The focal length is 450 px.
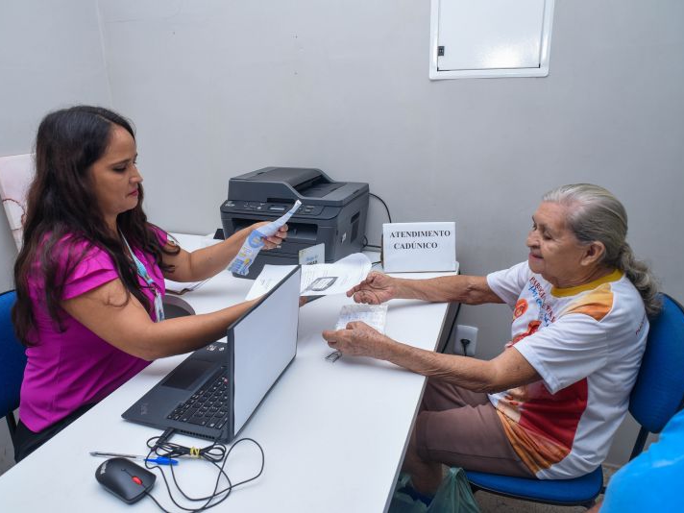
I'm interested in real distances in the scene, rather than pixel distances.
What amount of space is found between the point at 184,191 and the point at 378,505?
1.89m

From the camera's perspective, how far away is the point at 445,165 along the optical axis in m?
1.84

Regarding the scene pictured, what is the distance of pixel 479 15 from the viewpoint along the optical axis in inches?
65.4

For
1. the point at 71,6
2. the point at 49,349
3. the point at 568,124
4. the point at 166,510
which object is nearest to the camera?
the point at 166,510

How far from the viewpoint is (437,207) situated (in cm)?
190

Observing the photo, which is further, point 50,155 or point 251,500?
point 50,155

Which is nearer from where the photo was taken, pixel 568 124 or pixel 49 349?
pixel 49 349

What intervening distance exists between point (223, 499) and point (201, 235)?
5.63 feet

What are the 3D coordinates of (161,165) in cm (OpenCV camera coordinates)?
(-91, -46, 225)

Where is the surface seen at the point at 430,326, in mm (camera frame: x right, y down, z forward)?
(263, 207, 1351)

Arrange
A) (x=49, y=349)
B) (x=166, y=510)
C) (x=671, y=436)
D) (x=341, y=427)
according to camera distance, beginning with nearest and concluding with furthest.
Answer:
(x=671, y=436) < (x=166, y=510) < (x=341, y=427) < (x=49, y=349)

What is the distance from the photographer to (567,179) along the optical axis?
172cm

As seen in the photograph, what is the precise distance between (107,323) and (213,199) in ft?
4.24

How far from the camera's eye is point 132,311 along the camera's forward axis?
3.38 feet

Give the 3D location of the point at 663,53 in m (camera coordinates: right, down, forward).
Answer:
(1.05, -0.66, 1.51)

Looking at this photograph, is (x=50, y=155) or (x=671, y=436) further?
(x=50, y=155)

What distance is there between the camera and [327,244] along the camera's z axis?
5.31ft

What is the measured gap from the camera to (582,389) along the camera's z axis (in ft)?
3.69

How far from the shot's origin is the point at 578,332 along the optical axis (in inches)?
40.8

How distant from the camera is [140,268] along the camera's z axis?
4.02 ft

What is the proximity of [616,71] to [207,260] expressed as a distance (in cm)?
155

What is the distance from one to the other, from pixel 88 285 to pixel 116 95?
5.22 ft

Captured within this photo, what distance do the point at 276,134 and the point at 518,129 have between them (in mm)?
1009
